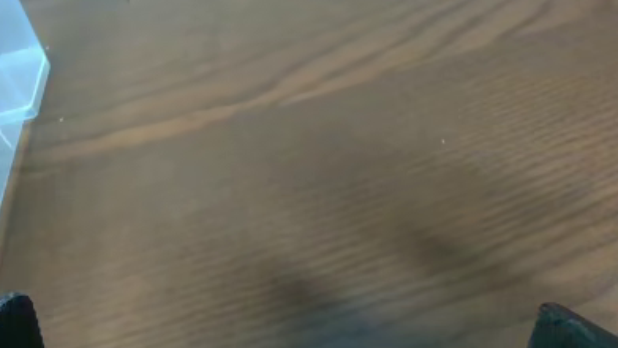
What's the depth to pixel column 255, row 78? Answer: Depth: 33.0 centimetres.
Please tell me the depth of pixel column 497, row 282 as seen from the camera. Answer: Roughly 22.4 centimetres from the viewpoint.
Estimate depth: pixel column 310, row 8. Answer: About 37.1 centimetres from the camera.
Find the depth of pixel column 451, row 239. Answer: The camera is 23.9 centimetres from pixel column 451, row 239.
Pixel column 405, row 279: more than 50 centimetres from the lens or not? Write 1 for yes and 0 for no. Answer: 0
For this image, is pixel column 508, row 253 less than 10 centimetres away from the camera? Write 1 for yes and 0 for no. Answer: 0
